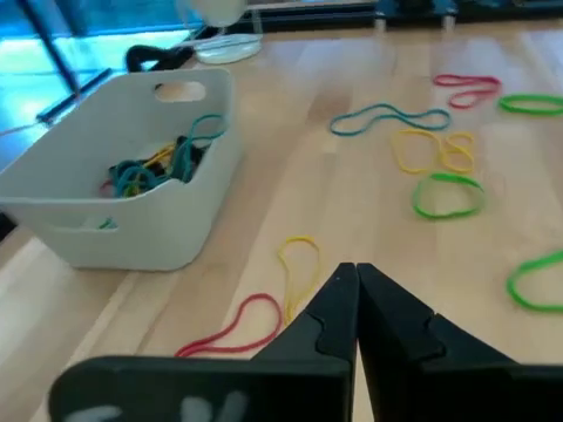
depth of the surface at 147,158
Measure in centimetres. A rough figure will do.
Depth: 42cm.
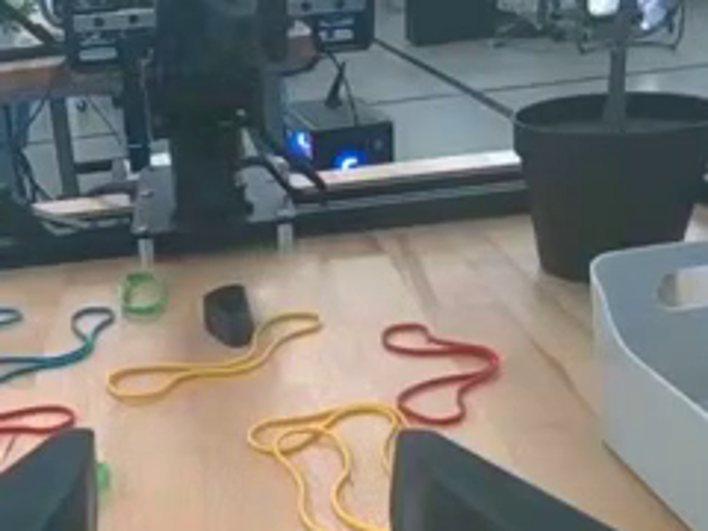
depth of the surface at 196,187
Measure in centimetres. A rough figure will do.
Depth: 74cm.
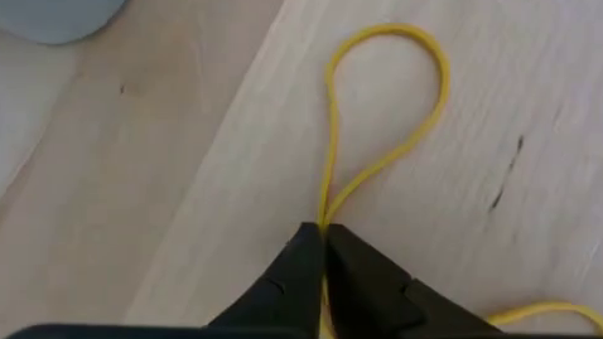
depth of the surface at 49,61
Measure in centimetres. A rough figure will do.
Depth: 10cm.
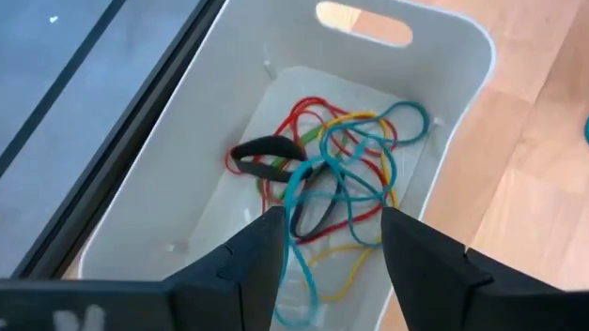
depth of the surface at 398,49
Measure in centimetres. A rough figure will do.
Depth: 17cm.
